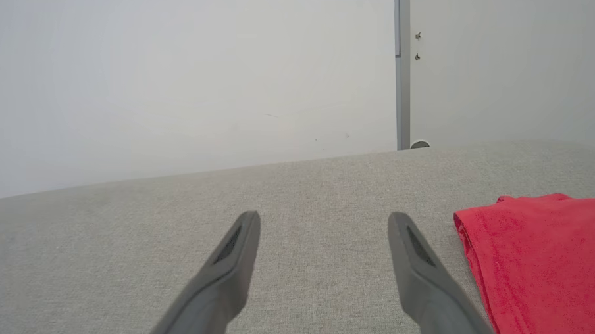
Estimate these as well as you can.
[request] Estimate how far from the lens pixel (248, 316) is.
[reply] about 25.3 cm
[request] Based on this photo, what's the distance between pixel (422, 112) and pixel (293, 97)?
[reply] about 29.3 cm
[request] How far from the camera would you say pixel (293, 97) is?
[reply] about 64.0 cm
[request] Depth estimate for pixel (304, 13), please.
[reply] about 56.2 cm
